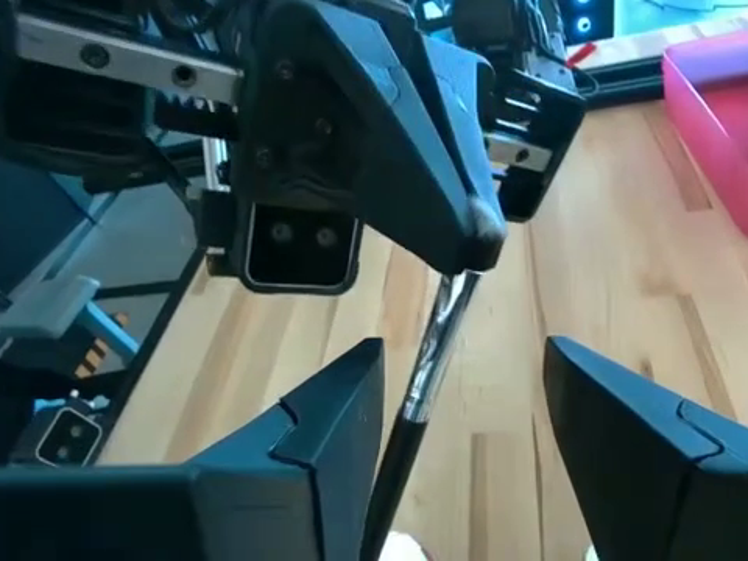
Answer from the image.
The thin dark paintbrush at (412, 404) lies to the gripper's left.
